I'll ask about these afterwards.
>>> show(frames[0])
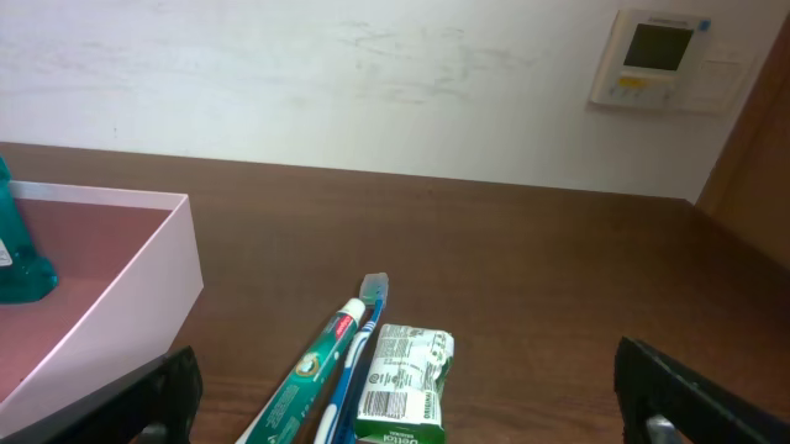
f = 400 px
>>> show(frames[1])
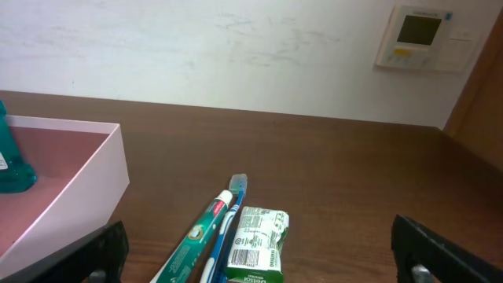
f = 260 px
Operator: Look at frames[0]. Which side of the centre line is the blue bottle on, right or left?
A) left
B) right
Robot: A
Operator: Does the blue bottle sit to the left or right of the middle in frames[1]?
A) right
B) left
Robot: B
